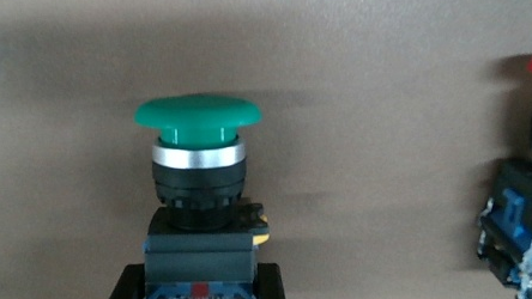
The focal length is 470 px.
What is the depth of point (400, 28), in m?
0.151
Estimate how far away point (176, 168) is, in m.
0.135
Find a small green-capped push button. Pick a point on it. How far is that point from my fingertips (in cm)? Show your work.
Where the fingertips would meet: pixel (200, 288), depth ≈ 16.4 cm
Small green-capped push button: pixel (193, 121), depth ≈ 13.3 cm
Ahead = object depth - fingertip depth = 13.3 - 16.4 = -3.1 cm
Right of the fingertips ≈ 0.0 cm
Down from the fingertips ≈ -5.9 cm
Distance = √(ahead² + right² + down²) = √((-3.1)² + 0.0² + (-5.9)²) = 6.7 cm
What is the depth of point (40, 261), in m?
0.172
